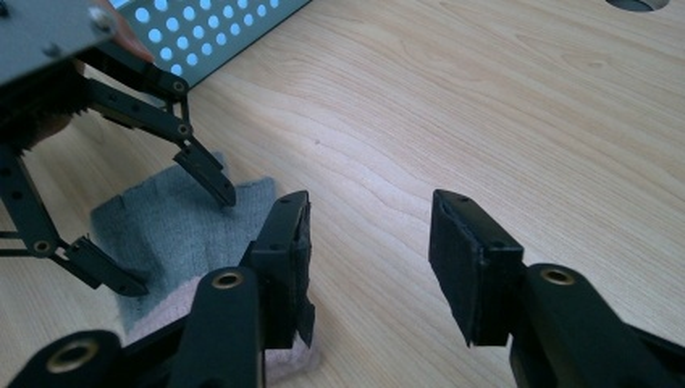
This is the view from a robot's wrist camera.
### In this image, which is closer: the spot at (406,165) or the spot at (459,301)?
The spot at (459,301).

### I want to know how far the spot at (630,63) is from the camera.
10.1 in.

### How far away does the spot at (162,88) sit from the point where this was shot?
7.0 in.

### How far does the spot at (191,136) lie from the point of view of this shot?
7.3 in.

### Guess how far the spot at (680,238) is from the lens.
7.5 in.

